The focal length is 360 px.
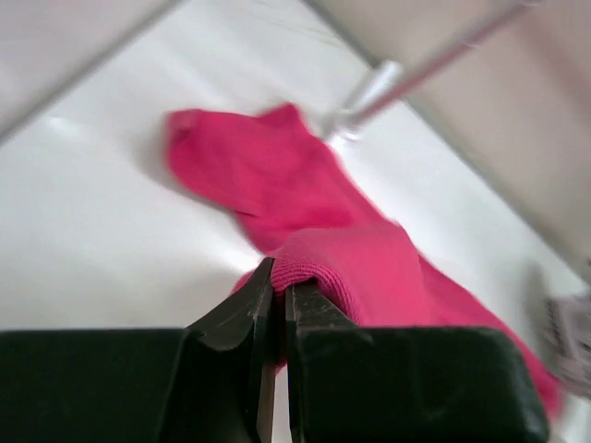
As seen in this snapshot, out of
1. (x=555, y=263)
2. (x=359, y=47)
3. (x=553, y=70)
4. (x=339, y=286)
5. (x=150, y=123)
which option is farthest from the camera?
(x=555, y=263)

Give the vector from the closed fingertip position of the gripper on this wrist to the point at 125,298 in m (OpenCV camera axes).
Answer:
(-0.199, 0.069, 0.276)

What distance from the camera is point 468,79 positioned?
0.65m

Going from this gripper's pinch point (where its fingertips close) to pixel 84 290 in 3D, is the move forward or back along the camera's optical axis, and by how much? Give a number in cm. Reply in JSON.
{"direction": "forward", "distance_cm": 26.0}

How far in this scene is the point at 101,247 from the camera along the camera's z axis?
427mm

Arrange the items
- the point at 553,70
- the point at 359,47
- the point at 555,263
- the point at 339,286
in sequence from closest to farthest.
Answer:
the point at 339,286 < the point at 553,70 < the point at 359,47 < the point at 555,263

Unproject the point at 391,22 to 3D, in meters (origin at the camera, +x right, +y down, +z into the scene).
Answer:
(0.167, -0.364, 0.637)

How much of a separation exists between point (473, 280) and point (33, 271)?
691 millimetres

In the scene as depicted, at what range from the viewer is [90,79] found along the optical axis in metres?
0.47

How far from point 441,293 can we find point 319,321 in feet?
1.76

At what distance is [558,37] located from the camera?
1.739ft

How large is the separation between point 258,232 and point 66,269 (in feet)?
0.76

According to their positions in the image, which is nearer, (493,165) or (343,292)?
(343,292)

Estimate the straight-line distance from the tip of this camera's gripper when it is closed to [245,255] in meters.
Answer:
0.35

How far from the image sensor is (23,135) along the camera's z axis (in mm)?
421

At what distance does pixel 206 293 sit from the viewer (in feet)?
1.53

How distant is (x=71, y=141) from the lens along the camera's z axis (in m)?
0.44

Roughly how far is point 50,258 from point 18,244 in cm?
3.5

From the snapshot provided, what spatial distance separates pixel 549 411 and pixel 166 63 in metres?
0.90

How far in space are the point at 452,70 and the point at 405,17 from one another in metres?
0.13

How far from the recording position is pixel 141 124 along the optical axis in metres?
0.48

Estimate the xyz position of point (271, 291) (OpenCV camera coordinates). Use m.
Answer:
(-0.008, 0.019, 0.109)

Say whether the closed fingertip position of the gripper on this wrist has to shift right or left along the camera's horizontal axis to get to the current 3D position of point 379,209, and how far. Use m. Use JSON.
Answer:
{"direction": "right", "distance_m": 0.144}

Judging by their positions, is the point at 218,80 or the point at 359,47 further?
the point at 359,47

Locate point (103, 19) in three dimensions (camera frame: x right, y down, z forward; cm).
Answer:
(-24.1, -25.7, 44.3)

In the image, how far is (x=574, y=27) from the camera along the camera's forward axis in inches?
20.10

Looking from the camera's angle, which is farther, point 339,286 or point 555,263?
point 555,263
